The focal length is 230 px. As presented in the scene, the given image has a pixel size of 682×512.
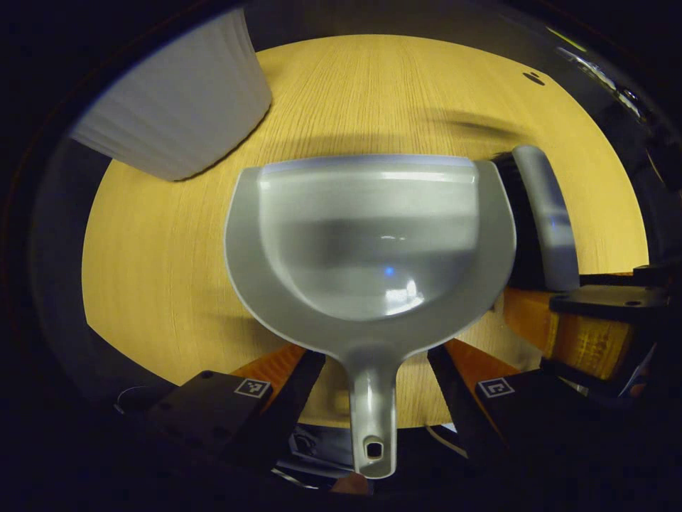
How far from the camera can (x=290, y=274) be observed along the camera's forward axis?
5.66 inches

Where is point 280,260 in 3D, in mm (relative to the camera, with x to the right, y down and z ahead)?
(-40, 3, 145)

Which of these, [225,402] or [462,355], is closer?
[225,402]

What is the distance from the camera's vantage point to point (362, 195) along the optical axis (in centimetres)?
13.4

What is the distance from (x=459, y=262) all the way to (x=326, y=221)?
0.288ft

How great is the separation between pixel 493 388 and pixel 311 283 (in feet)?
0.39

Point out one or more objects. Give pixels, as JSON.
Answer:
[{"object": "grey plastic dustpan", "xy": [373, 235]}, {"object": "white ribbed garbage bin", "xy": [181, 106]}]

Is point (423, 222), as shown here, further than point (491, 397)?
Yes

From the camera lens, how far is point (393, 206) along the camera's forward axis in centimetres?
13.2

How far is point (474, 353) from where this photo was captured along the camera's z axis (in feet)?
0.31

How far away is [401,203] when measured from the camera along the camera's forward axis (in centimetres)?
13.1

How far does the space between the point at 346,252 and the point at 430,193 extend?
0.07 meters

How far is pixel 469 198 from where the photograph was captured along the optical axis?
0.12 m

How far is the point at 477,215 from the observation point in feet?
0.41

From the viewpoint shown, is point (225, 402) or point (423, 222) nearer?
point (225, 402)

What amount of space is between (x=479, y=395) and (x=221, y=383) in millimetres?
108

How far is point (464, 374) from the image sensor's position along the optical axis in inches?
3.13

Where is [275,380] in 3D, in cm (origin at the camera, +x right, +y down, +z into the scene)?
(-3.3, 6.5, 9.0)
